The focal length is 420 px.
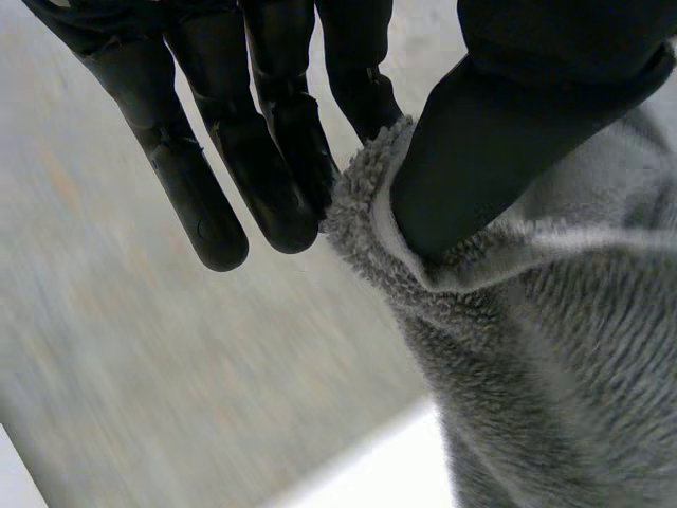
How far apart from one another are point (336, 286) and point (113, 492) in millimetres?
455

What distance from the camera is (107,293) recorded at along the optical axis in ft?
2.077

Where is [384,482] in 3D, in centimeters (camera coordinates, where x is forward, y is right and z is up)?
(63.9, 7.0, -34.8)

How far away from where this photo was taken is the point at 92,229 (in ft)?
2.092

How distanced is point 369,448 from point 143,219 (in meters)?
0.515

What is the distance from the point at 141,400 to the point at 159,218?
11.09 inches

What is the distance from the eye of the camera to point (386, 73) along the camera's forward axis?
75.8 centimetres

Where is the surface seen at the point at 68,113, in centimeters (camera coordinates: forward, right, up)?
(64.6, -42.6, 22.6)

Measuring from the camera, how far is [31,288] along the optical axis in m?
0.614

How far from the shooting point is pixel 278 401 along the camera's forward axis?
2.176ft

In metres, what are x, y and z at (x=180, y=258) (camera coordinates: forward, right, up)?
(0.658, -0.252, -0.002)

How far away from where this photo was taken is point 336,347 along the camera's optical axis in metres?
0.689

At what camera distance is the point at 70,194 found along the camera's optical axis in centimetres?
63.6

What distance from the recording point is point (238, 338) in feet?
2.171

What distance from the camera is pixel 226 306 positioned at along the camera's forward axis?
2.176 feet

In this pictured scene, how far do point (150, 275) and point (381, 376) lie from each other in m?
0.407

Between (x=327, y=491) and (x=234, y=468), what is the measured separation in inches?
5.86

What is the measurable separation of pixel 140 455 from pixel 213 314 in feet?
0.765
